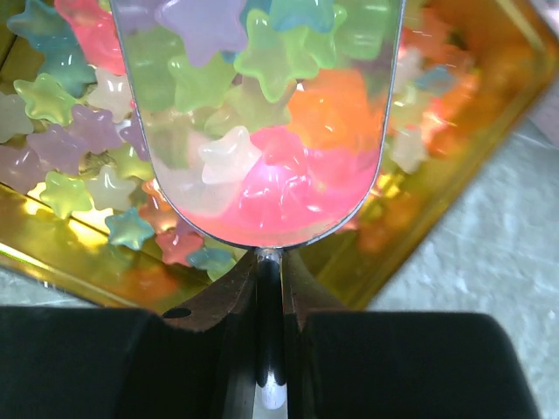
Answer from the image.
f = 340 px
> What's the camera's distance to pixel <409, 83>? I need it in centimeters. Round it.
15 centimeters.
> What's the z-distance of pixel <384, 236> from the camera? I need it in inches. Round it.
6 inches.
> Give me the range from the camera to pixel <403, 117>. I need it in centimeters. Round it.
16 centimeters.
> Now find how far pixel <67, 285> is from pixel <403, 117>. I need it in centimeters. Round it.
15 centimeters.
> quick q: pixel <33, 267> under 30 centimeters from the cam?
Yes.
